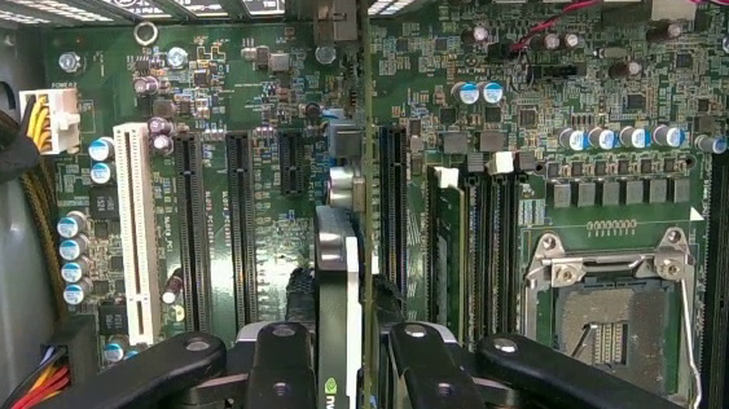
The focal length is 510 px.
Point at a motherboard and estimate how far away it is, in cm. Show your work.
Pixel: (540, 175)
Edge pixels: (58, 160), (708, 207)
Size in the image = √((708 - 58)² + (207 - 160)²) = 652 px
Actual size ≈ 27.2 cm
Distance = focal length · actual size / size in the image = 510 · 27.2 / 652 = 21.3 cm
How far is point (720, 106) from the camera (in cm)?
21.3
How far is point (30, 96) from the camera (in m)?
0.177
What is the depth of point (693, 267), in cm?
21.9
